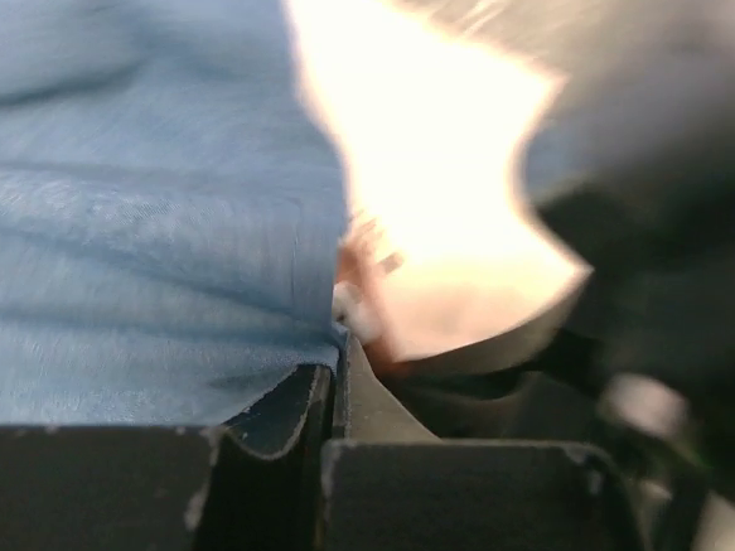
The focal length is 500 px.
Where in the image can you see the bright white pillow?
[438, 172]

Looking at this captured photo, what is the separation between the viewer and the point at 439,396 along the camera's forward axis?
0.441 feet

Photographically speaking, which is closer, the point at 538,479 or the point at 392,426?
the point at 538,479

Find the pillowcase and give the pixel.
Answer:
[136,235]

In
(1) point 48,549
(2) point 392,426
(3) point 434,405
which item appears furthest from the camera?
(3) point 434,405

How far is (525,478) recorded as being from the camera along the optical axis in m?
0.032

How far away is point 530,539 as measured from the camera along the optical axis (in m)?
0.029

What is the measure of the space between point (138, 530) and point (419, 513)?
0.017 meters

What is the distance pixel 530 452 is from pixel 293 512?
1.26 inches

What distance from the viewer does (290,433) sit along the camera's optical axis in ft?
0.251

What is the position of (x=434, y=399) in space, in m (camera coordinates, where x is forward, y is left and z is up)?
(0.136, -0.018, -0.034)

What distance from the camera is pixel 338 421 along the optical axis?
0.274 ft

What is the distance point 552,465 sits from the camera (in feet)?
0.106

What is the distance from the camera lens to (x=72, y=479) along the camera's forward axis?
0.031 meters

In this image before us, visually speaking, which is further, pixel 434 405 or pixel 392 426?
pixel 434 405

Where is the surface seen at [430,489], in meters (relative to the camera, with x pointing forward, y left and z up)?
(0.031, -0.004, -0.014)

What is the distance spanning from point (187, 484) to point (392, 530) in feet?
0.045

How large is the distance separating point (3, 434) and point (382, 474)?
26mm

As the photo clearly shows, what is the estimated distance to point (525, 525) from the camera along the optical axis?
0.098 feet
